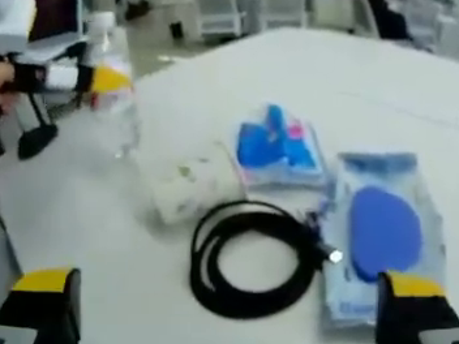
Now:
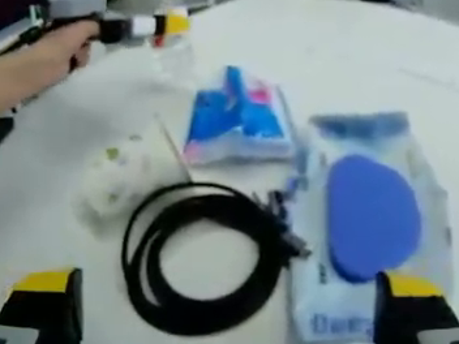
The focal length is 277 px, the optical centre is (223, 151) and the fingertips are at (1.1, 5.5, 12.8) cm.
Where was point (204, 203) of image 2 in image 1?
[253, 218]
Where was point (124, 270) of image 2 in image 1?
[191, 267]
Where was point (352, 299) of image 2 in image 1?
[369, 293]
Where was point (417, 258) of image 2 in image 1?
[418, 267]
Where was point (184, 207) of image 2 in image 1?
[237, 220]
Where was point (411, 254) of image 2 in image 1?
[413, 264]
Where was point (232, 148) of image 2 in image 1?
[275, 175]
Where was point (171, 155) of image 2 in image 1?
[234, 178]
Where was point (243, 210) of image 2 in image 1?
[286, 224]
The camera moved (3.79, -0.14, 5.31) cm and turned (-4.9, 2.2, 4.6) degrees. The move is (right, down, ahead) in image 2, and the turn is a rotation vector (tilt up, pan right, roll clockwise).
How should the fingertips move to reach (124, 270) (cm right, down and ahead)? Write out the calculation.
Match in image 1: (191, 267)
Lens distortion: too large to triangulate
Depth ≈ 16.3 cm
Right of the camera ≈ -6.5 cm
Down from the camera ≈ 7.8 cm
From the fingertips = (right, down, depth) - fingertips = (-6.5, 7.8, 16.3) - (1.1, 5.5, 12.8) = (-7.6, 2.3, 3.5) cm
Between the fingers? no
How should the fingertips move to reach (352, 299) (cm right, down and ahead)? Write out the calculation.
Match in image 1: (369, 293)
Lens distortion: too large to triangulate
Depth ≈ 13.5 cm
Right of the camera ≈ 7.7 cm
Down from the camera ≈ 8.8 cm
From the fingertips = (right, down, depth) - fingertips = (7.7, 8.8, 13.5) - (1.1, 5.5, 12.8) = (6.6, 3.3, 0.7) cm
Between the fingers? no
